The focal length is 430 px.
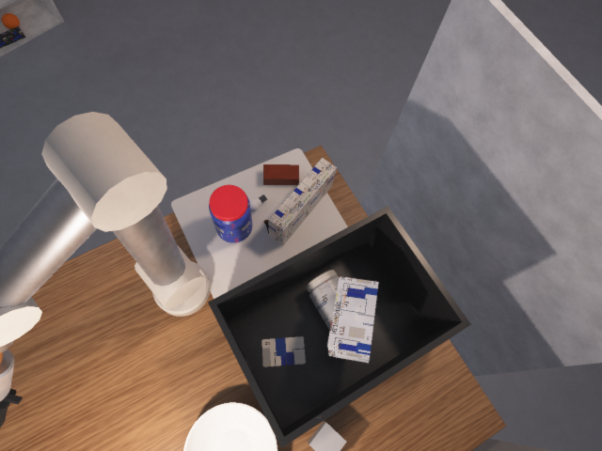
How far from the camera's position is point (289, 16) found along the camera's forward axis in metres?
2.359

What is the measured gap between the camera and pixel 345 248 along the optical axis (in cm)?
89.9

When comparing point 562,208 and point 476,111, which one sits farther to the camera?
point 476,111

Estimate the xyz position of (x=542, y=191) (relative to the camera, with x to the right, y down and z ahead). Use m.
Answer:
(0.481, -0.068, 0.851)

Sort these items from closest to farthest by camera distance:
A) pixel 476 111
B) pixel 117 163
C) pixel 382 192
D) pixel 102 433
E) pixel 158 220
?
pixel 117 163, pixel 158 220, pixel 102 433, pixel 476 111, pixel 382 192

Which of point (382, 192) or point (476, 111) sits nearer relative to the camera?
point (476, 111)

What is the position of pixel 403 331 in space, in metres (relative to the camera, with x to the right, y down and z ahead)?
(0.218, 0.223, 0.902)

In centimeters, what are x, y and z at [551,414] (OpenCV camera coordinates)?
(97.4, 73.6, 166.0)

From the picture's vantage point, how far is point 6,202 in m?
1.860

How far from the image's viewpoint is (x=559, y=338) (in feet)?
3.300

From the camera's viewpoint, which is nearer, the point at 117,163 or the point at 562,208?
the point at 117,163

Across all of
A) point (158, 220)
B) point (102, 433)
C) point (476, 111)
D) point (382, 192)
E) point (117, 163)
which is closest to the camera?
point (117, 163)

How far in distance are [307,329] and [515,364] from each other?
2.335 ft

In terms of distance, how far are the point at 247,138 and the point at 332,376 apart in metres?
1.427

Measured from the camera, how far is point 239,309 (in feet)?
2.827

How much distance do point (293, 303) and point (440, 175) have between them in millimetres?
541

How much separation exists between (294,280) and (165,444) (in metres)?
0.395

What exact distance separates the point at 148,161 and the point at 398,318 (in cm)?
65.0

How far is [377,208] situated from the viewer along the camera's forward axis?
62.91 inches

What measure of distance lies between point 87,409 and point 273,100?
167.1 centimetres

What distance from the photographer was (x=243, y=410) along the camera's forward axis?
0.804 m

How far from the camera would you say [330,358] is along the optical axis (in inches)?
34.39

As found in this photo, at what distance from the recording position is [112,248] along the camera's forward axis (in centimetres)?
93.7
